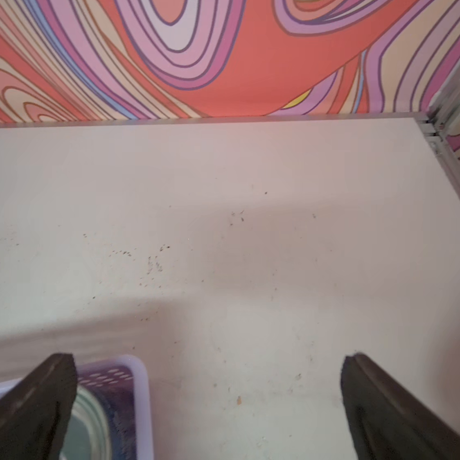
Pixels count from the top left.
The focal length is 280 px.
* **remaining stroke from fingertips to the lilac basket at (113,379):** 7.4 centimetres
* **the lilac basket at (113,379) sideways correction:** left 7.8 centimetres
